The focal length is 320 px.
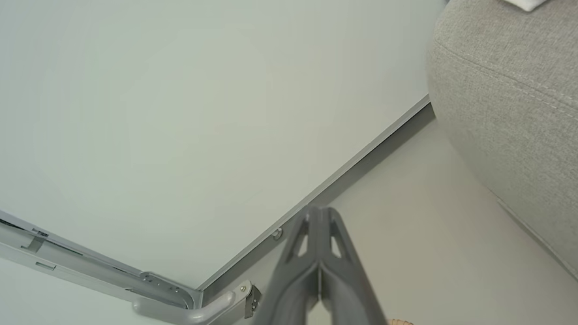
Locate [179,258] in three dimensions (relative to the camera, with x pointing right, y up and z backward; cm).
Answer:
(-29.3, -25.6, -85.1)

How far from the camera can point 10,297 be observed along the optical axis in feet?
1.910

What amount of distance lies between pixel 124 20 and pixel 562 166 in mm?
618

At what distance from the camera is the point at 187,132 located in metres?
0.668

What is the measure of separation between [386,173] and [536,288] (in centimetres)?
39.1

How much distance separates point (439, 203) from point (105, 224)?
74.3 cm

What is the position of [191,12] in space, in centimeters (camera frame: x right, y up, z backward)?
(-16.1, 24.8, -55.9)

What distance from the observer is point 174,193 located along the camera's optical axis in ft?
2.432

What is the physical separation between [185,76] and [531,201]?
564 mm

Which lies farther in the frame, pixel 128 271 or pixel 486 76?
pixel 128 271

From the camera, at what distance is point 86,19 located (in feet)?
1.783

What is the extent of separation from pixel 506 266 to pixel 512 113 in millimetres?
322

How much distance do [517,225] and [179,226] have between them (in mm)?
706

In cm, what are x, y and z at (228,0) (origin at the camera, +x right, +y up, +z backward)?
(-10.0, 26.6, -55.5)

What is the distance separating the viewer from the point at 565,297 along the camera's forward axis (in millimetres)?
369

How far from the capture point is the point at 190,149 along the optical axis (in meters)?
0.689

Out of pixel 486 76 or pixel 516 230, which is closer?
pixel 486 76

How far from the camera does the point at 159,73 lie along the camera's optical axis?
60.3 cm

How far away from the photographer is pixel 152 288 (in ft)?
2.802

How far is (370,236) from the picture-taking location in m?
0.670

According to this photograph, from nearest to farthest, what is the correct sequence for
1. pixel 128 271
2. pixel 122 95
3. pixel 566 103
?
pixel 566 103 < pixel 122 95 < pixel 128 271

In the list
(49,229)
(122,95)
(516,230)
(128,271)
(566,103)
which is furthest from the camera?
(128,271)

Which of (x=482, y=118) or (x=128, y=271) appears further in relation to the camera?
(x=128, y=271)
